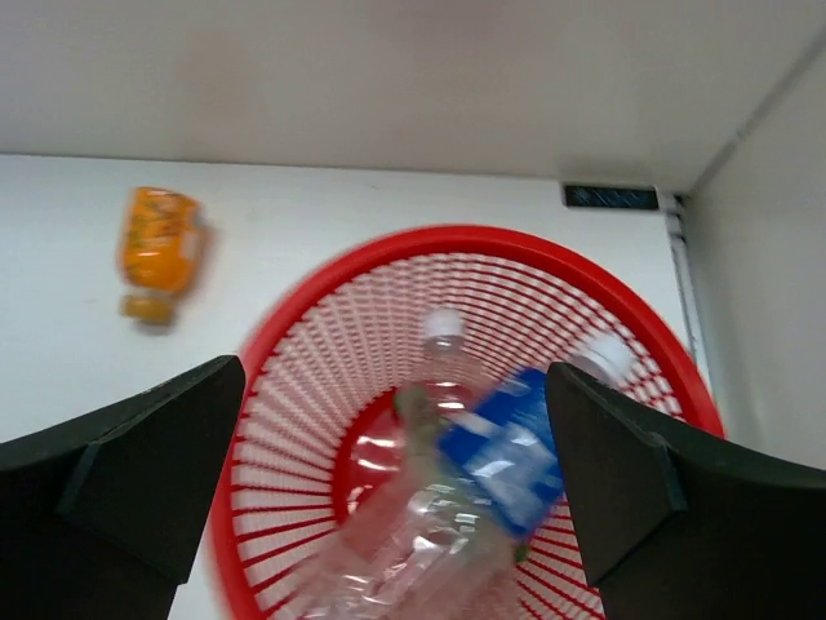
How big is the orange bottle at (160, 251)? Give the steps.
True size ≈ 12.2 cm
Edges: (146, 322), (172, 191)
Size in pixels = √((172 - 146)² + (322 - 191)²) = 134 px
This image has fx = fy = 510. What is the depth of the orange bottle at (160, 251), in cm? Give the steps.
Distance from the camera = focal length · true size / size in pixels = 510 · 12.2 / 134 = 46.4 cm
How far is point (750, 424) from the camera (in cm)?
48.2
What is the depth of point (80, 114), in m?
0.493
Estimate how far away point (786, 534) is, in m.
0.054
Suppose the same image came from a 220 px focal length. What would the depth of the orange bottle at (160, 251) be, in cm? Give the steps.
Distance from the camera = focal length · true size / size in pixels = 220 · 12.2 / 134 = 20.0 cm
